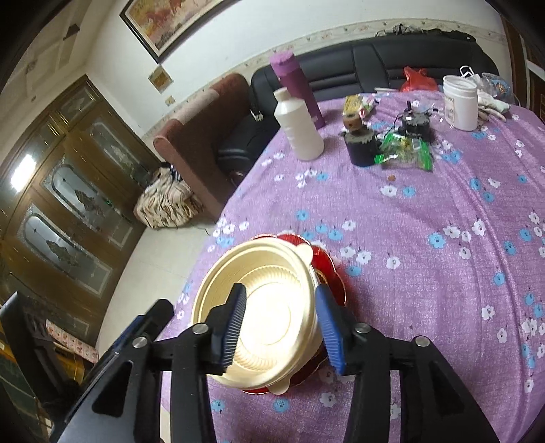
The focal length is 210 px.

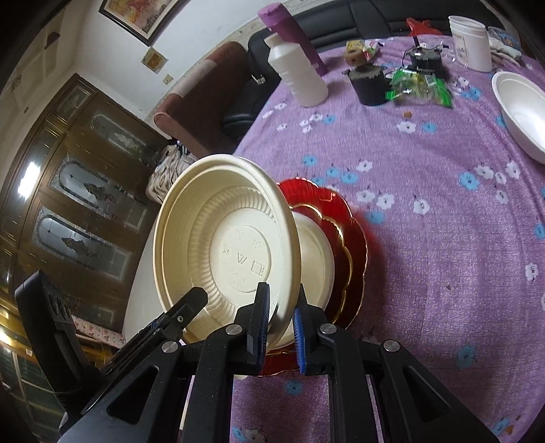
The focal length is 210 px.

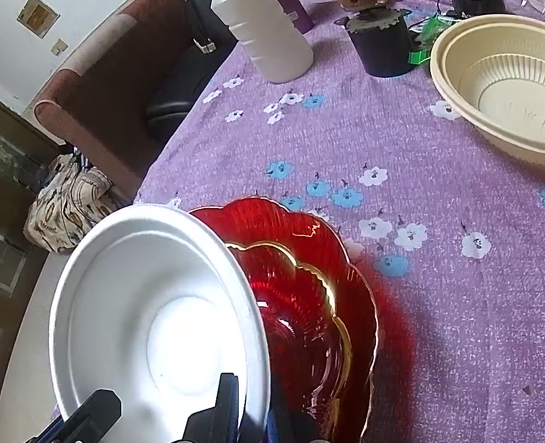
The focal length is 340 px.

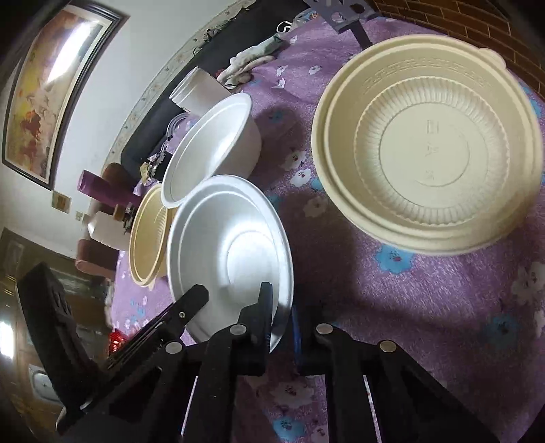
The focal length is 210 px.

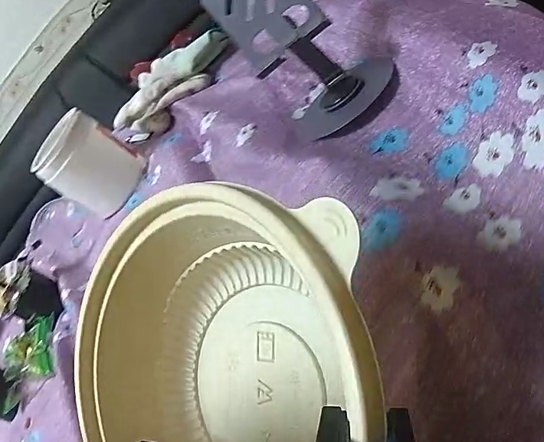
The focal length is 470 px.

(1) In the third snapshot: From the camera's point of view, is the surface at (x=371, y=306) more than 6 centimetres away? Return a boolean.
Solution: true
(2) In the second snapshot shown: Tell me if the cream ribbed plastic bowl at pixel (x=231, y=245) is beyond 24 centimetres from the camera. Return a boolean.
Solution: false
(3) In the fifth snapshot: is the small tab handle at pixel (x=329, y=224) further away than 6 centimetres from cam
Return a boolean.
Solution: true
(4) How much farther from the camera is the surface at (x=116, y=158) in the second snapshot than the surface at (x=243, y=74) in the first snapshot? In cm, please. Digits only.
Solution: 70.1
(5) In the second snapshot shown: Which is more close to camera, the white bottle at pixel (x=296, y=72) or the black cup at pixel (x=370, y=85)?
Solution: black cup
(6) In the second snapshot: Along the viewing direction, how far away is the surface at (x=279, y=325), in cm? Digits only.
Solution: 9.6
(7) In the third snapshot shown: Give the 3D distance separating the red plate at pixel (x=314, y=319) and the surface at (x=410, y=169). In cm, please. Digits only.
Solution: 12.5
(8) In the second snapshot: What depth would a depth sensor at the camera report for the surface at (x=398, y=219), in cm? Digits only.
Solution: 18.3
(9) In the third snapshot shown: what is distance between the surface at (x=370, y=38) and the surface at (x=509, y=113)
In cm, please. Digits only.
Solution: 13.2
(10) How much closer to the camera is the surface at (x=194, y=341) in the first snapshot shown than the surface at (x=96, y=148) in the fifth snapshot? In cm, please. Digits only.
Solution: 39.5
